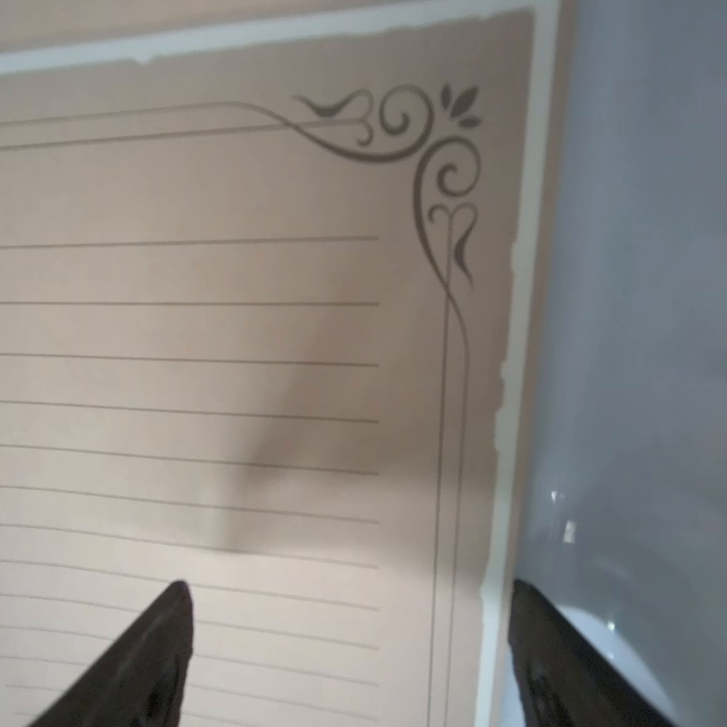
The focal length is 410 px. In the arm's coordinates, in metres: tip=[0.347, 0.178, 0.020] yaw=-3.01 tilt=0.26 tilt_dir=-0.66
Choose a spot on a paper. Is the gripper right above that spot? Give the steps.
Paper: at (144, 294)
Going straight down, the gripper lands at: (353, 582)
Error right in the image ≈ -0.047 m
Error up in the image ≈ 0.064 m
Image right, in the arm's axes = (cos(yaw), sin(yaw)) = (cos(-3.01), sin(-3.01)) = (-0.991, -0.131)
Image up, in the arm's axes = (-sin(yaw), cos(yaw)) = (0.131, -0.991)
Move = error right × image right + error up × image up = -0.047 × (-0.991, -0.131) + 0.064 × (0.131, -0.991) = (0.055, -0.057) m
Target = tip + move = (0.347, 0.178) + (0.055, -0.057) = (0.402, 0.121) m
Length of the move = √(0.055² + (-0.057)²) = 0.079 m
Lined up (within 0.02 m)? 0.079 ≥ 0.02, so no
